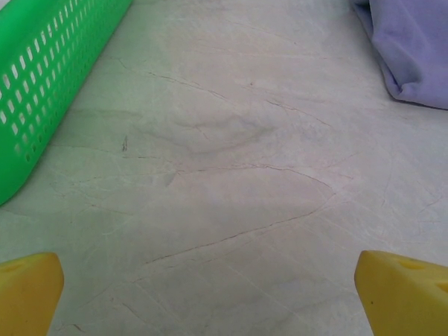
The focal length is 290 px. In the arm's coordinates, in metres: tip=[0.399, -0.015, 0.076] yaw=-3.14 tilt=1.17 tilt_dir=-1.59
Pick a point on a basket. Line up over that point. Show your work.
Basket: at (35, 53)
Where the gripper would land: (201, 313)
Offset right in the image: about -0.087 m
Offset up in the image: about 0.102 m
Image right, in the arm's axes = (cos(yaw), sin(yaw)) = (cos(-3.14), sin(-3.14)) = (-1.000, -0.002)
Image up, in the arm's axes = (-sin(yaw), cos(yaw)) = (0.002, -1.000)
Move = offset right * image right + offset up * image up = -0.087 * (-1.000, -0.002) + 0.102 * (0.002, -1.000) = (0.087, -0.102) m
Goal = tip + move = (0.399, -0.015) + (0.087, -0.102) = (0.486, -0.117) m
Length of the move = sqrt(0.087^2 + (-0.102)^2) = 0.134 m
Already lined up (within 0.02 m)? 0.134 >= 0.02, so no
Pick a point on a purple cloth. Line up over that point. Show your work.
Purple cloth: at (402, 12)
Where the gripper would land: (201, 313)
Offset right in the image: about 0.180 m
Offset up in the image: about 0.238 m
Image right, in the arm's axes = (cos(yaw), sin(yaw)) = (cos(-3.14), sin(-3.14)) = (-1.000, -0.002)
Image up, in the arm's axes = (-sin(yaw), cos(yaw)) = (0.002, -1.000)
Move = offset right * image right + offset up * image up = 0.180 * (-1.000, -0.002) + 0.238 * (0.002, -1.000) = (-0.180, -0.238) m
Goal = tip + move = (0.399, -0.015) + (-0.180, -0.238) = (0.219, -0.253) m
Length of the move = sqrt((-0.180)^2 + (-0.238)^2) = 0.298 m
Already lined up (within 0.02 m)? 0.298 >= 0.02, so no
